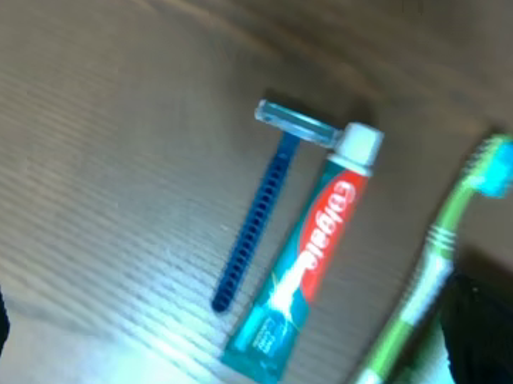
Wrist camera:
Query: With pixel rows counted downward from the top edge, which has the smaller row number, the toothbrush at column 500, row 157 or the toothpaste tube at column 260, row 343?
Result: the toothbrush
Query: Swinging the camera to the left, is the toothbrush at column 500, row 157 lost from view earlier or later than the middle of the current shot?
Result: earlier
Query: Suppose the toothpaste tube at column 260, row 343 leans over sideways onto the toothbrush at column 500, row 157. Which side of the toothpaste tube at column 260, row 343 should be propped, left or right, camera's view?
Result: right
